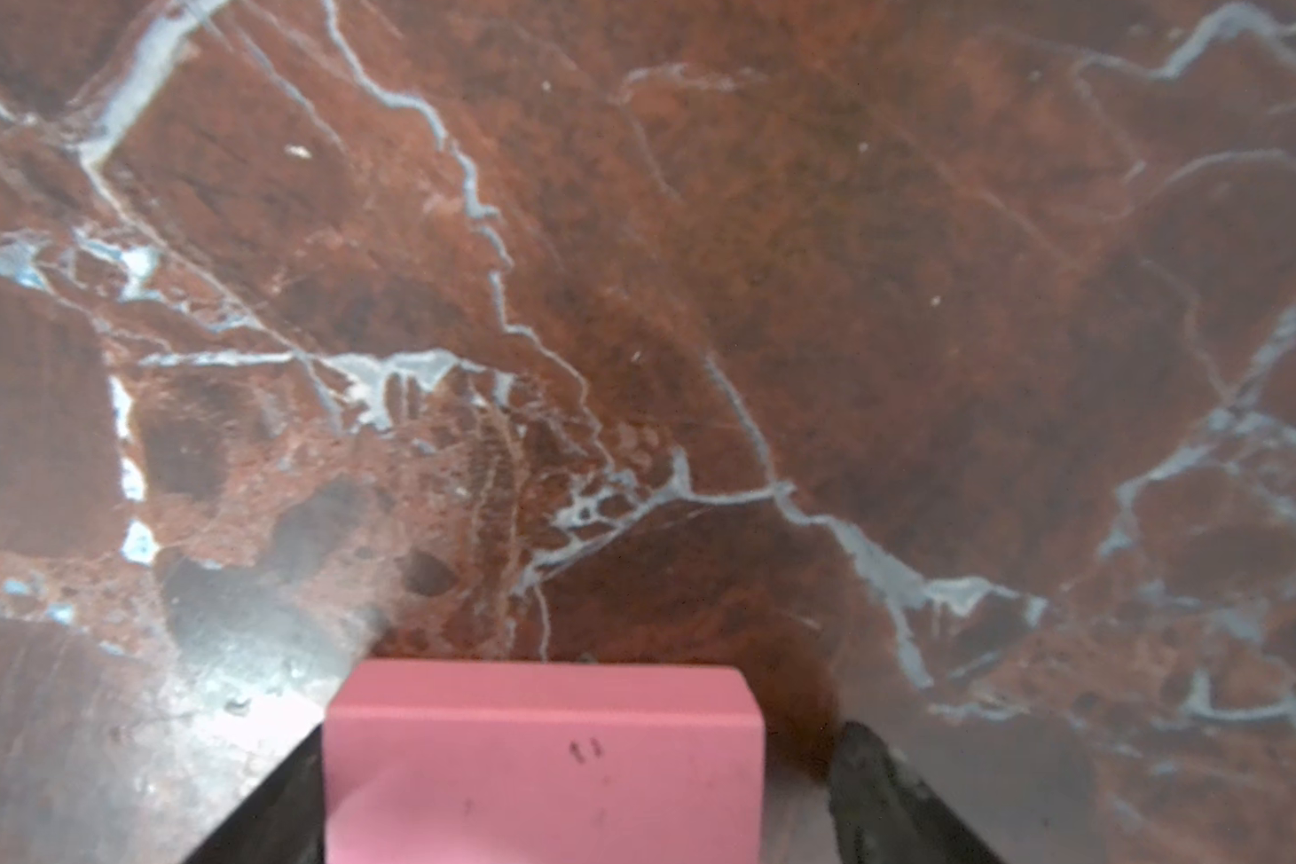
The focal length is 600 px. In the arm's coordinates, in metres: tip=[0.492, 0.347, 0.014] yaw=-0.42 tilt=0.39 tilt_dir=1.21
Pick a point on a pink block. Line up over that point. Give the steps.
Pink block: at (539, 781)
Spot straight below the gripper: (577, 747)
Gap right in the image ≈ -0.005 m
Gap up in the image ≈ 0.003 m
Image right, in the arm's axes = (cos(yaw), sin(yaw)) = (cos(-0.42), sin(-0.42)) = (0.913, -0.408)
Image up, in the arm's axes = (-sin(yaw), cos(yaw)) = (0.408, 0.913)
Move = gap right * image right + gap up * image up = -0.005 * (0.913, -0.408) + 0.003 * (0.408, 0.913) = (-0.003, 0.005) m
Target = tip + move = (0.492, 0.347) + (-0.003, 0.005) = (0.489, 0.352) m
Distance to move = sqrt((-0.003)^2 + 0.005^2) = 0.006 m
Lined up already (within 0.02 m)? 0.006 < 0.02, so yes
